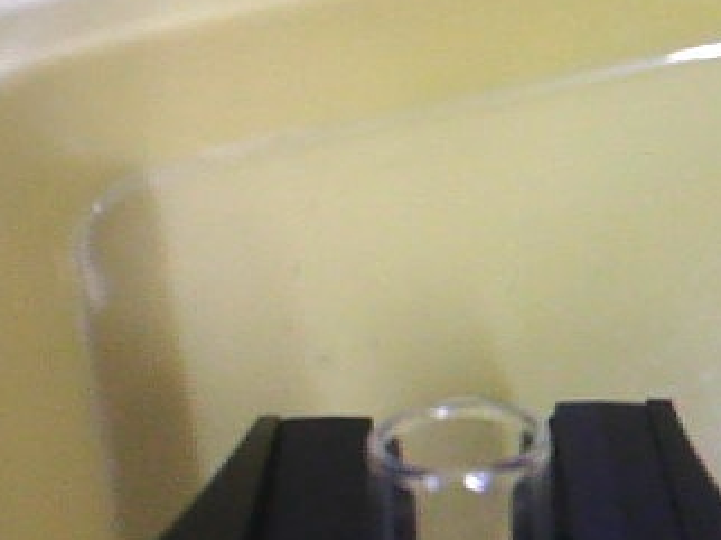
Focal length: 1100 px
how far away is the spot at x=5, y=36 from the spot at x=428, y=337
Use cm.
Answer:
7.6
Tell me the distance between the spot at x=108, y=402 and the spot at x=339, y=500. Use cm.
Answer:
8.5
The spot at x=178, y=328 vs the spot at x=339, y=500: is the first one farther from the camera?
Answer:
Yes.
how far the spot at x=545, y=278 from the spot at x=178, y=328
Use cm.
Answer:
5.9
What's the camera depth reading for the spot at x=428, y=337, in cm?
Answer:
17.5
